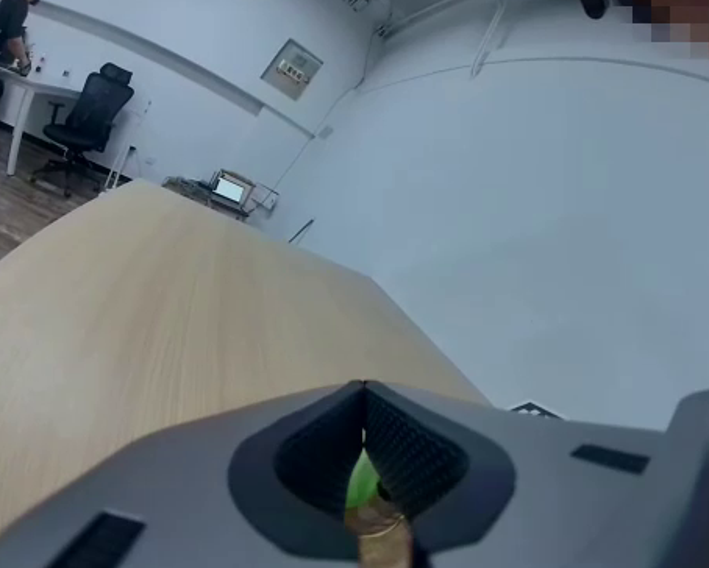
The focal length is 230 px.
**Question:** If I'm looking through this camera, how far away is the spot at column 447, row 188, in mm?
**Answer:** 935 mm

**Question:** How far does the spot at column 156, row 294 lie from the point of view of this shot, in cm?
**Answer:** 27.4 cm

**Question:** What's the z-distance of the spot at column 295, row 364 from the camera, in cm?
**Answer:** 33.9 cm

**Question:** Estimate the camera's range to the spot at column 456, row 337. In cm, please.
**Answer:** 74.6 cm

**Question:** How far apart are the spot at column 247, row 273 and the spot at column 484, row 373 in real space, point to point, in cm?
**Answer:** 70.5 cm

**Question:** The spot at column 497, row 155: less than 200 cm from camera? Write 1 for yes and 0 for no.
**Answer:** 1

